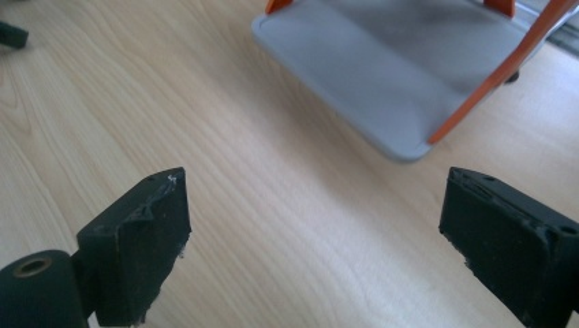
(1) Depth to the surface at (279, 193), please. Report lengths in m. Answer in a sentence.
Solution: The camera sees the surface at (279, 193) at a depth of 0.256 m.
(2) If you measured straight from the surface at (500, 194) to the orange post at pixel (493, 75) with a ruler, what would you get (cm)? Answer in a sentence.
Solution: The vector from the surface at (500, 194) to the orange post at pixel (493, 75) has a length of 20.1 cm.
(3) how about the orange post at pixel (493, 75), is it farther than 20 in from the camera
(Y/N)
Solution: N
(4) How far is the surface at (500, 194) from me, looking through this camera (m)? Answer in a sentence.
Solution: From the viewpoint of this photo, the surface at (500, 194) is 0.074 m away.
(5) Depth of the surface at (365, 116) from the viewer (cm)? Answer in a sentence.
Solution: The camera is separated from the surface at (365, 116) by 29.0 cm.
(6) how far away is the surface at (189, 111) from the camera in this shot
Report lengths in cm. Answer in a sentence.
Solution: The camera sees the surface at (189, 111) at a depth of 29.5 cm.
